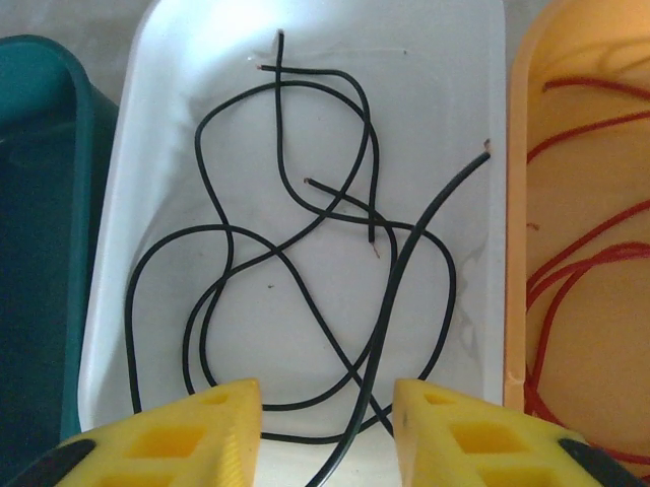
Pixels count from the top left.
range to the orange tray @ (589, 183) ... 190 mm.
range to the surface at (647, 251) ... 178 mm.
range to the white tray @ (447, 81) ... 206 mm.
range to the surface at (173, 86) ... 206 mm.
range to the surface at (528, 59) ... 145 mm.
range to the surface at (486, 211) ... 142 mm.
